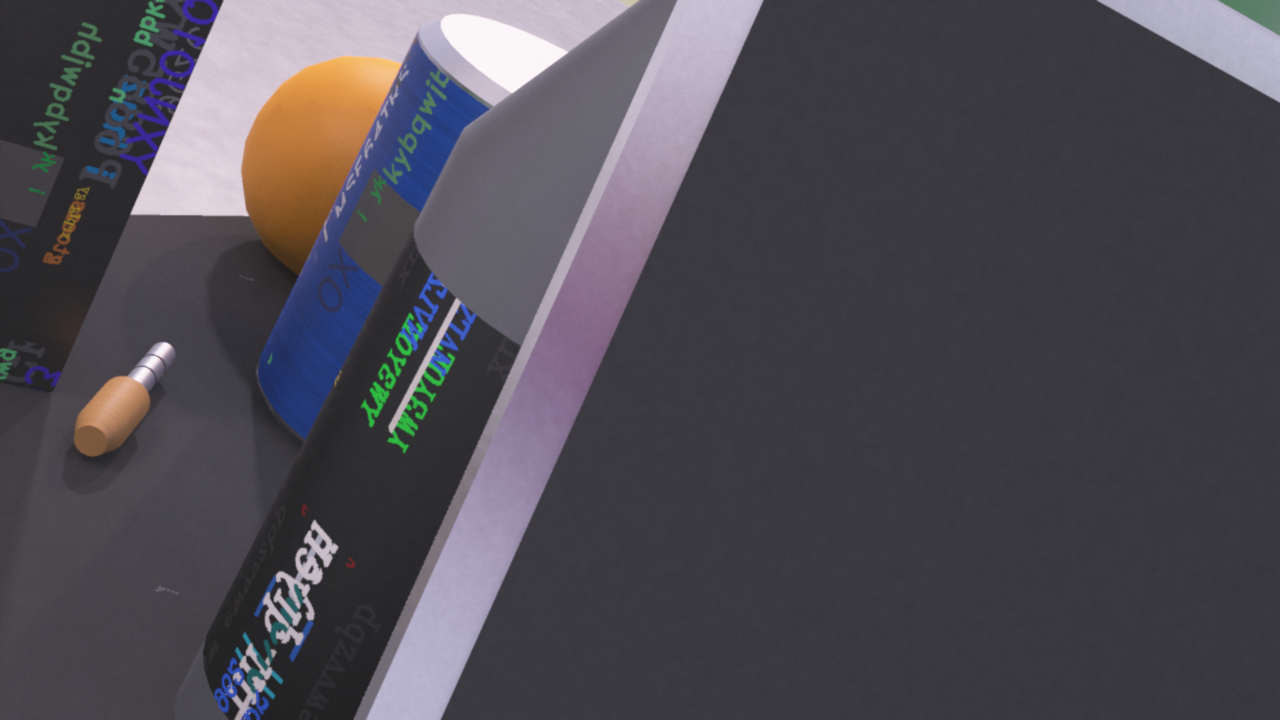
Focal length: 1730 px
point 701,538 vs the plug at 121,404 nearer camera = Point 701,538
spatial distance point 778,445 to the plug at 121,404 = 8.4 in
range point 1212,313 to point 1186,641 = 1.9 in
